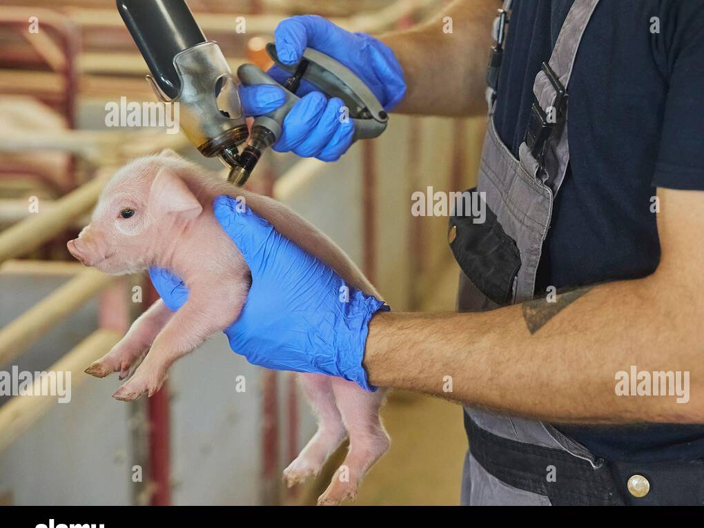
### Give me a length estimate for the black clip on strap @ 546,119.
6.2 centimeters

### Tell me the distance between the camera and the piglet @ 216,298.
102.6 centimeters

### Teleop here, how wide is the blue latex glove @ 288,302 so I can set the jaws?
8.9 centimeters

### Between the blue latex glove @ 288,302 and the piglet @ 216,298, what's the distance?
5.2 centimeters

